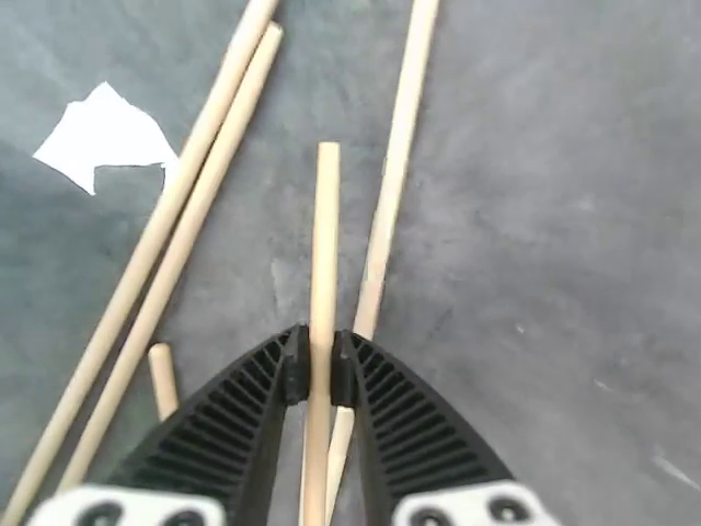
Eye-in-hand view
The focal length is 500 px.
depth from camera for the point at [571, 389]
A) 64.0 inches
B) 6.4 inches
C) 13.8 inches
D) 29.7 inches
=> B) 6.4 inches
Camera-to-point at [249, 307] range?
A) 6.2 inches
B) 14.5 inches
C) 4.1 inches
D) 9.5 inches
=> A) 6.2 inches
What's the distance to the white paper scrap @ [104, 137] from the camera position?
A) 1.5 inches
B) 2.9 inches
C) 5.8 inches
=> C) 5.8 inches
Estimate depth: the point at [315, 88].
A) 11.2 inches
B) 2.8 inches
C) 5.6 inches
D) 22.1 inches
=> C) 5.6 inches
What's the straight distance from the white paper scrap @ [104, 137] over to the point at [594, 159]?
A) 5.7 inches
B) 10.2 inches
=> A) 5.7 inches
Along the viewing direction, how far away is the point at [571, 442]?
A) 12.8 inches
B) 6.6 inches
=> B) 6.6 inches
